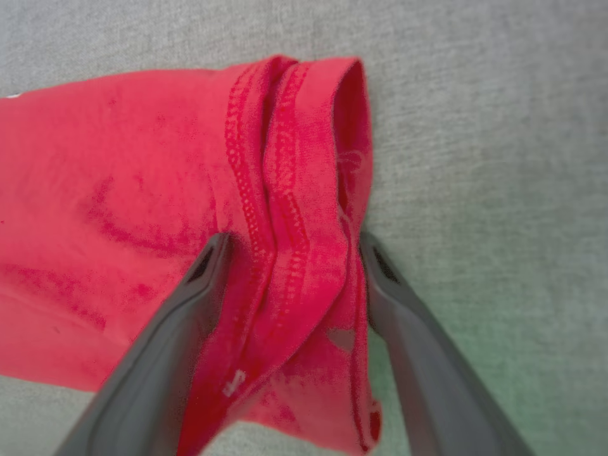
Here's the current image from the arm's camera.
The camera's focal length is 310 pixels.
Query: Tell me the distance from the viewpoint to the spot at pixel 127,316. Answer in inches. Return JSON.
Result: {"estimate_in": 4.6}
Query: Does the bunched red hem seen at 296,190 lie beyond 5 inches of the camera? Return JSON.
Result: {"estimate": false}
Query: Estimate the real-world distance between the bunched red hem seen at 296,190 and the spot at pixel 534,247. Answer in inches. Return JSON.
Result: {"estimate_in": 2.6}
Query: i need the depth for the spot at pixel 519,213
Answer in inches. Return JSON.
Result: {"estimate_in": 3.3}
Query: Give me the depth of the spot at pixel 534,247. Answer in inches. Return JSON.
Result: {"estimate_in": 3.3}
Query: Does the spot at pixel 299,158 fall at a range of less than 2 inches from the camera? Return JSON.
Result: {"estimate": false}
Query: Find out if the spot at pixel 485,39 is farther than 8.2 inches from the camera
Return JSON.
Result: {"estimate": false}
